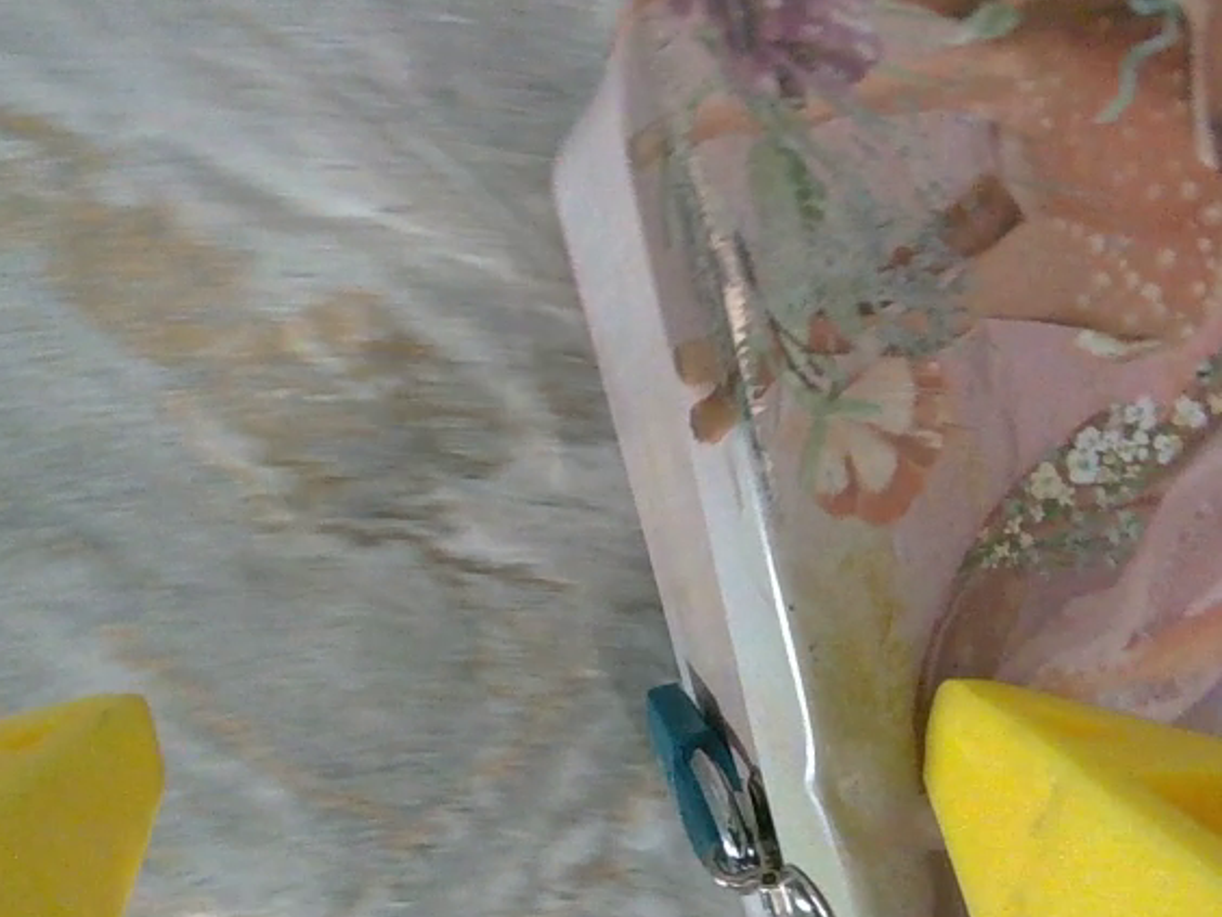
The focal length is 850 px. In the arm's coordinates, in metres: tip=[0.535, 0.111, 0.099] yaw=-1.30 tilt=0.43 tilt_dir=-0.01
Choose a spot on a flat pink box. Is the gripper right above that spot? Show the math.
Flat pink box: pixel (941, 321)
Spot straight below the gripper: (491, 569)
Gap right in the image ~ 0.047 m
Gap up in the image ~ 0.046 m
Image right, in the arm's axes = (cos(yaw), sin(yaw)) = (cos(-1.30), sin(-1.30)) = (0.267, -0.964)
Image up, in the arm's axes = (-sin(yaw), cos(yaw)) = (0.964, 0.267)
Move = gap right * image right + gap up * image up = 0.047 * (0.267, -0.964) + 0.046 * (0.964, 0.267) = (0.057, -0.033) m
Goal = tip + move = (0.535, 0.111) + (0.057, -0.033) = (0.592, 0.078) m
Distance to move = sqrt(0.057**2 + (-0.033)**2) = 0.066 m
Lined up (within 0.02 m)? 0.066 >= 0.02, so no
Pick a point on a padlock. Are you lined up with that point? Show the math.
Padlock: pixel (700, 781)
Spot straight below the gripper: (491, 569)
Gap right in the image ~ 0.028 m
Gap up in the image ~ -0.022 m
Image right, in the arm's axes = (cos(yaw), sin(yaw)) = (cos(-1.30), sin(-1.30)) = (0.267, -0.964)
Image up, in the arm's axes = (-sin(yaw), cos(yaw)) = (0.964, 0.267)
Move = gap right * image right + gap up * image up = 0.028 * (0.267, -0.964) + (-0.022) * (0.964, 0.267) = (-0.014, -0.033) m
Goal = tip + move = (0.535, 0.111) + (-0.014, -0.033) = (0.521, 0.078) m
Distance to move = sqrt((-0.014)**2 + (-0.033)**2) = 0.036 m
Lined up (within 0.02 m)? 0.036 >= 0.02, so no
